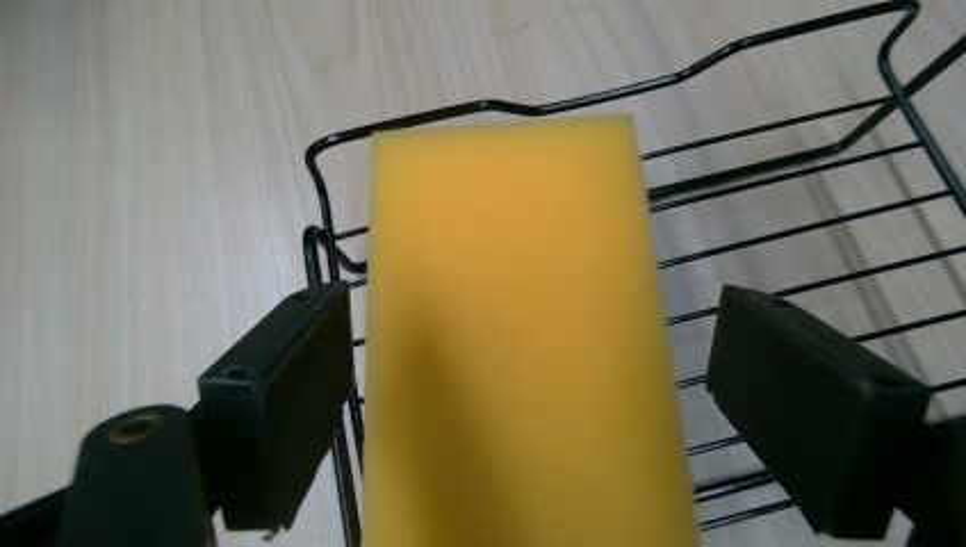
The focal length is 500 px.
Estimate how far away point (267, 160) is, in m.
0.207
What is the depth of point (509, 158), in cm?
12.5
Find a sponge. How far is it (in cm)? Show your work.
Location: (513, 283)
Edge pixels: (367, 330), (666, 330)
Apparent size = 666 − 367 = 299 px
True size ≈ 6.7 cm
Distance from the camera = focal length × true size ÷ apparent size = 500 × 6.7 ÷ 299 = 11.2 cm
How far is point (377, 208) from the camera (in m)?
0.124
